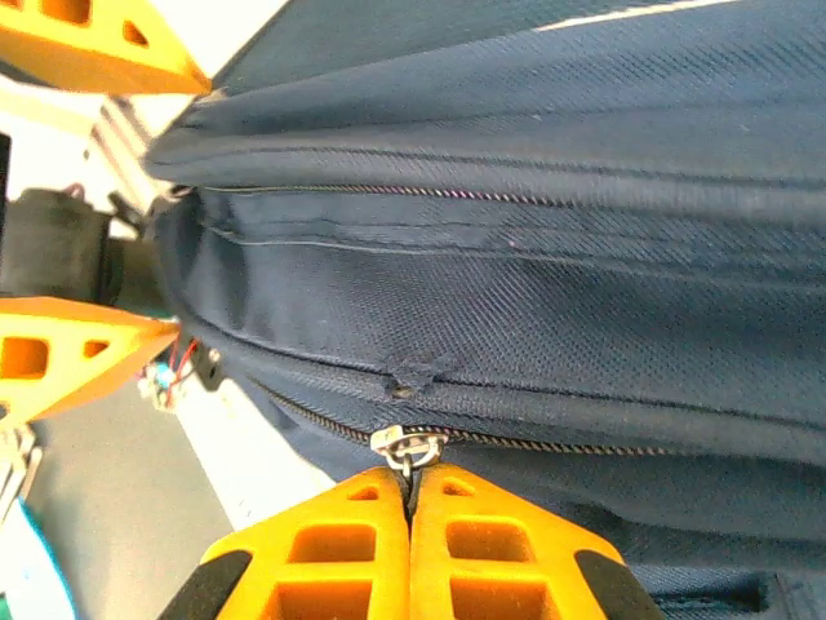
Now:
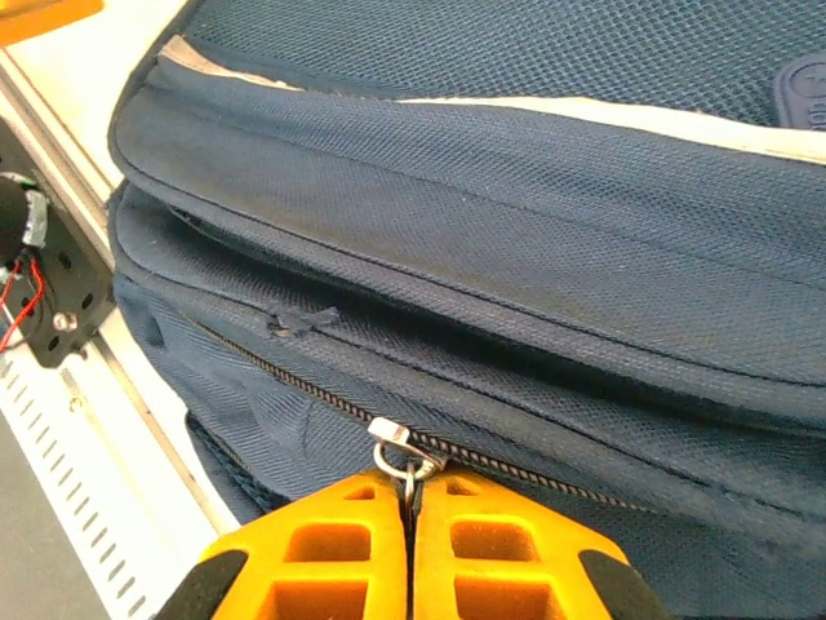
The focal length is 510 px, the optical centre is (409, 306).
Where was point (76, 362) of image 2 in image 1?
[229, 385]
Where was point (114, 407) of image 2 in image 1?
[256, 421]
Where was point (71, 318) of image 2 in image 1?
[219, 353]
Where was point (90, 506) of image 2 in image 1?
[247, 502]
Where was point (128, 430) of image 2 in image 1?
[267, 440]
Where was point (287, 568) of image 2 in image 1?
on the gripper
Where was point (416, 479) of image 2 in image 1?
moved
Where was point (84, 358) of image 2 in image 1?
[233, 382]
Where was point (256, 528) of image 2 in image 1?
on the gripper
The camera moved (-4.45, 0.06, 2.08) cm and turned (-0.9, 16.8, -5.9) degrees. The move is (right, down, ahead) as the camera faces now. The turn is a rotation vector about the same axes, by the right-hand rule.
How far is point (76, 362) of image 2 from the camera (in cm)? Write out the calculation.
Match in image 1: (229, 385)
Lens distortion: small
With the camera's turn undone = (229, 385) rotated by (0.9, -16.8, 5.9) degrees = (27, 359)
Disparity in x = 27 − 76 = -49 px
Pixels from centre = 27 − 409 = -382 px
Depth = (focal length × move right − pixels from centre × move ahead) / disparity = (510 × (-4.45) − (-382) × 2.08) / (-49) = (-2269.5 − (-794.56)) / (-49) = -1474.94 / (-49) = 30.1 cm
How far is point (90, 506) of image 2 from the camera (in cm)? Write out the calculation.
Match in image 1: (247, 502)
Lens distortion: small
With the camera's turn undone = (247, 502) rotated by (0.9, -16.8, 5.9) degrees = (38, 495)
Disparity in x = 38 − 90 = -52 px
Pixels from centre = 38 − 409 = -371 px
Depth = (focal length × move right − pixels from centre × move ahead) / disparity = (510 × (-4.45) − (-371) × 2.08) / (-52) = (-2269.5 − (-771.68)) / (-52) = -1497.82 / (-52) = 28.8 cm
